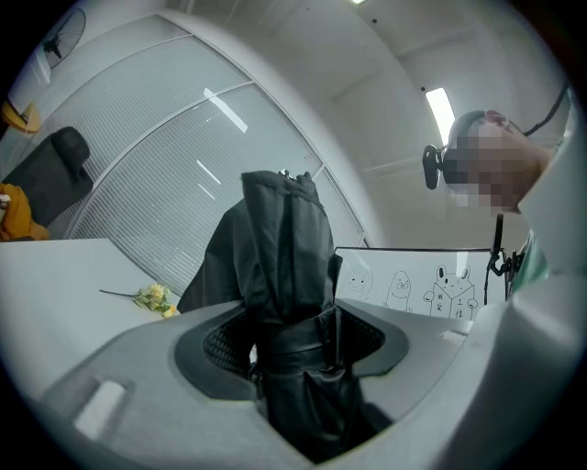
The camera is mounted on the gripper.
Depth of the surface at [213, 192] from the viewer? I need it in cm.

~78.2 cm.

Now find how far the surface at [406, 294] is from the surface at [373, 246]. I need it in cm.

~169.4 cm.

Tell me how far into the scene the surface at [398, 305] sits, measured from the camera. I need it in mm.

~583 mm.

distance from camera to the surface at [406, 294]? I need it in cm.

~58.6 cm.

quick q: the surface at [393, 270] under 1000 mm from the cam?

Yes.

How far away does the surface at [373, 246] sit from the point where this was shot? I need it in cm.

~210.3 cm.

